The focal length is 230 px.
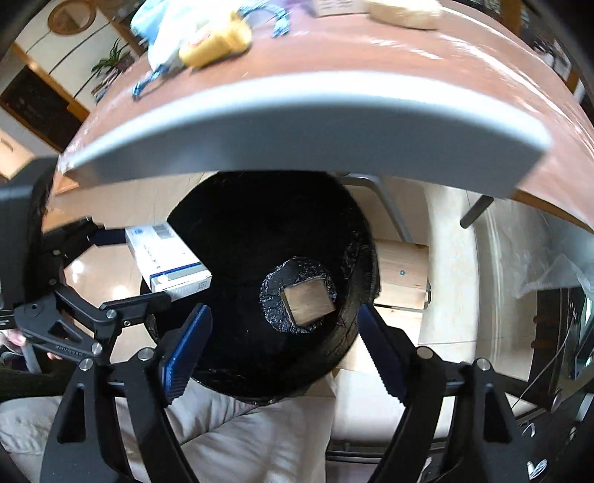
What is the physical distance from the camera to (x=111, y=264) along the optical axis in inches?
48.65

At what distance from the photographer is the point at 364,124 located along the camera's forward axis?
55 mm

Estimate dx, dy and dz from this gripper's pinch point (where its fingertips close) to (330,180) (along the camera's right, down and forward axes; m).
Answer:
(0.038, -0.099, 0.066)

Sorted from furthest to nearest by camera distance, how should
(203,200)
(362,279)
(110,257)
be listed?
(110,257) → (203,200) → (362,279)

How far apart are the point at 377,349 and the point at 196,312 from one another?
0.084 m

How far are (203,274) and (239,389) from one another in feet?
0.351

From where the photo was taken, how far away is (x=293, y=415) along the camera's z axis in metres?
0.275

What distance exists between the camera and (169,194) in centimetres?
116.9

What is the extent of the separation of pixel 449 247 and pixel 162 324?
96.1 cm

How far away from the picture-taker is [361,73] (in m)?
0.048

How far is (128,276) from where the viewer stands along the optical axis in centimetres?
115.1

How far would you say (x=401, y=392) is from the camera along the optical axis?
0.201ft

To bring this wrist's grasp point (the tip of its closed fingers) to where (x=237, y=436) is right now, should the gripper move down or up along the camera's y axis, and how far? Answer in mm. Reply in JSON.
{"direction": "down", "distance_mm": 183}

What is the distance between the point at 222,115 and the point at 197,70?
0.366ft

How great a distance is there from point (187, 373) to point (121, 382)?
0.094 feet

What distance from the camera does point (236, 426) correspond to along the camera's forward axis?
0.226 metres

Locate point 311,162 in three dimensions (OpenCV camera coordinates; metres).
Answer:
(0.009, -0.033, 0.079)

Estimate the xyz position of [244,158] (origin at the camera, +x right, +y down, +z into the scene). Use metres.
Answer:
(-0.017, -0.037, 0.085)

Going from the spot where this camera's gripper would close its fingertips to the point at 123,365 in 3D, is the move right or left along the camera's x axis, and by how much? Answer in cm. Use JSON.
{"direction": "left", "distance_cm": 6.5}

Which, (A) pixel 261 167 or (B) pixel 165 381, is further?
(A) pixel 261 167

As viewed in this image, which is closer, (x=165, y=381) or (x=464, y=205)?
(x=165, y=381)

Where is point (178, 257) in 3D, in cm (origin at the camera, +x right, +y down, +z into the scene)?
(-9.1, 0.5, 17.8)

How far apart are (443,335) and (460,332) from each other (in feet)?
0.280

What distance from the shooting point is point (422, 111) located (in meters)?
0.044

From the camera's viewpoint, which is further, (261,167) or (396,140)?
(261,167)

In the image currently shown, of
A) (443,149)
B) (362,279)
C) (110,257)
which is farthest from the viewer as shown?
(110,257)

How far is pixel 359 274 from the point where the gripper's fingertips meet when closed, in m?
0.078
